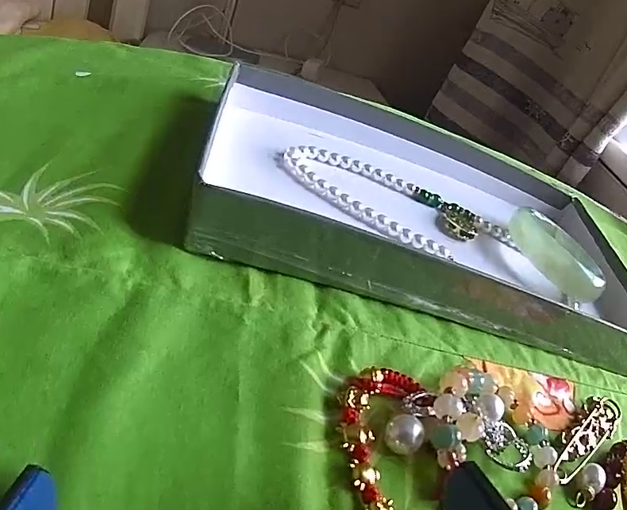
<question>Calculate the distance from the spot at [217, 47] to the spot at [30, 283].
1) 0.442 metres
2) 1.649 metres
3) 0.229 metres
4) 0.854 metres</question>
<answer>4)</answer>
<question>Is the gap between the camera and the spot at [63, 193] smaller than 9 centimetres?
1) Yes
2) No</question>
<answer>2)</answer>
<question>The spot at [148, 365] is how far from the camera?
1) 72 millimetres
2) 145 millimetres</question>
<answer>2)</answer>
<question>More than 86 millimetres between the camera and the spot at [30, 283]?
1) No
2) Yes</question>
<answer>2)</answer>
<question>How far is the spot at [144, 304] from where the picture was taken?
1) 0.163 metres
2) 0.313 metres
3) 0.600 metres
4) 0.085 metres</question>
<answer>1)</answer>
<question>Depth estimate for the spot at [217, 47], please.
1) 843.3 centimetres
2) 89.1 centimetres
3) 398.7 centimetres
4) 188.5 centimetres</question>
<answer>2)</answer>
